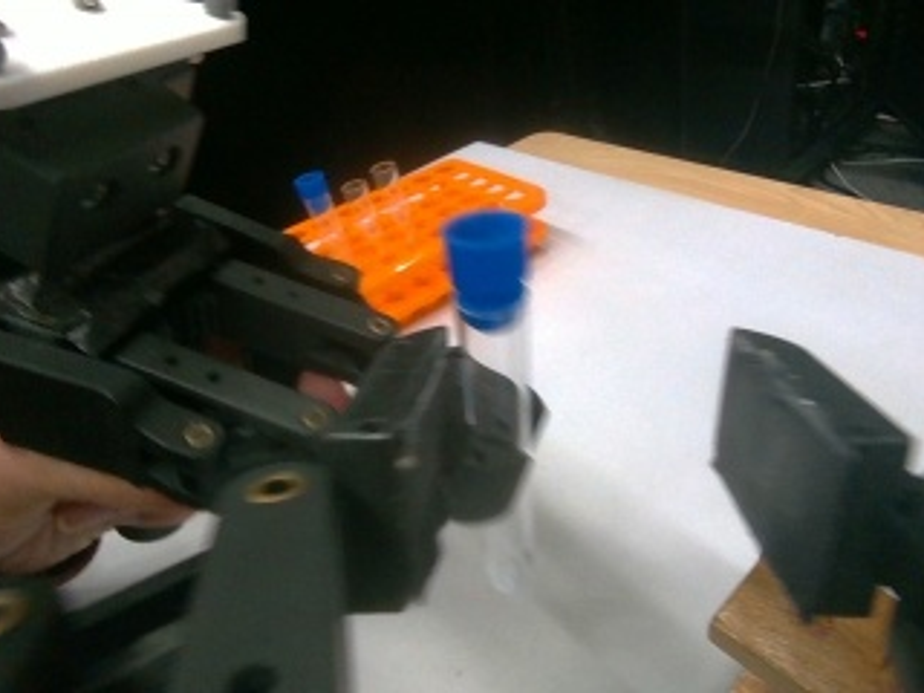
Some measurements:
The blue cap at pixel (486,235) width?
13 mm.

